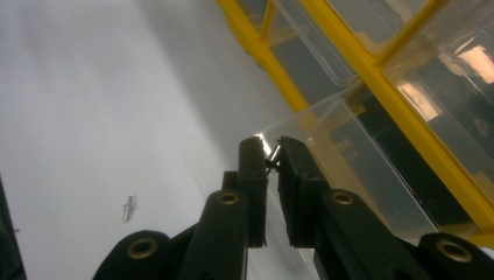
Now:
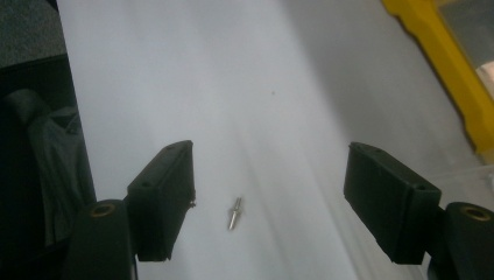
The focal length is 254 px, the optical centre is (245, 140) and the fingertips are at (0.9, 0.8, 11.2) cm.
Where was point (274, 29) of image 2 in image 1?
[157, 68]
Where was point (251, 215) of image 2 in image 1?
[142, 208]
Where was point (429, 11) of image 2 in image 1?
[264, 49]
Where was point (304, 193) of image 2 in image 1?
[184, 186]
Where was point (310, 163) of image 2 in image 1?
[188, 165]
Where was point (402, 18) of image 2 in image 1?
[251, 54]
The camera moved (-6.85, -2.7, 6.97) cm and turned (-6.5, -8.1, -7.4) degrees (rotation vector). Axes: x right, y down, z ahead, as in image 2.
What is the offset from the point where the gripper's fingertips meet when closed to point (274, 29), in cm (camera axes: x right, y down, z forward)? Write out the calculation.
Match in image 1: (157, 68)
Lens distortion: small
Without the rotation = (157, 68) rotated by (6.5, 8.1, 7.4) degrees = (205, 30)
Shift in x = 205 - 274 = -69 px
Pixels from centre = 205 - 245 = -40 px
Depth = (focal length * move right - pixels from centre * move ahead) / shift = (254 * (-6.85) - (-40) * 6.97) / (-69) = (-1739.9 - (-278.8)) / (-69) = -1461.1 / (-69) = 21.2 cm
Right of the camera = (x - centre x) * depth / focal length = (274 - 245) * 21.2 / 254 = 2.4 cm
Down from the camera = (y - centre y) * depth / focal length = (29 - 140) * 21.2 / 254 = -9.3 cm
Offset = (right, down, depth) - fingertips = (2.4, -9.3, 21.2) - (0.9, 0.8, 11.2) = (1.5, -10.1, 10.0) cm
Between the fingers? no
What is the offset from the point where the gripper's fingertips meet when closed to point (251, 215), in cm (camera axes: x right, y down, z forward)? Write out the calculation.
Match in image 1: (142, 208)
Lens distortion: small
Without the rotation = (142, 208) rotated by (6.5, 8.1, 7.4) degrees = (178, 165)
Shift in x = 178 - 251 = -73 px
Pixels from centre = 178 - 245 = -67 px
Depth = (focal length * move right - pixels from centre * move ahead) / shift = (254 * (-6.85) - (-67) * 6.97) / (-73) = (-1739.9 - (-466.99)) / (-73) = -1272.91 / (-73) = 17.4 cm
Right of the camera = (x - centre x) * depth / focal length = (251 - 245) * 17.4 / 254 = 0.4 cm
Down from the camera = (y - centre y) * depth / focal length = (215 - 140) * 17.4 / 254 = 5.1 cm
Offset = (right, down, depth) - fingertips = (0.4, 5.1, 17.4) - (0.9, 0.8, 11.2) = (-0.5, 4.3, 6.2) cm
Between the fingers? no
